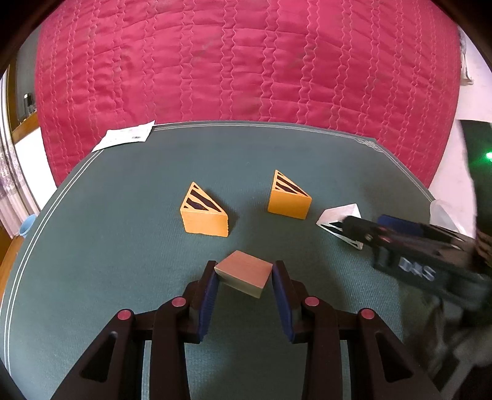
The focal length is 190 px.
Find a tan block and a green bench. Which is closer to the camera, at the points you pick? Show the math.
Tan block: at (244, 272), depth: about 10.5 cm
Green bench: at (123, 277), depth: about 13.2 cm
Comparison: 10.5 < 13.2
Answer: tan block
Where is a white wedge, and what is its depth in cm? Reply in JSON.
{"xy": [338, 217], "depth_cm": 17.7}
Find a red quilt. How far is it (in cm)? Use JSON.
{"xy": [246, 62], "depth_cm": 34.1}
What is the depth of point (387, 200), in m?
0.241
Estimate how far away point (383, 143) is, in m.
0.481
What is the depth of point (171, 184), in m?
0.228
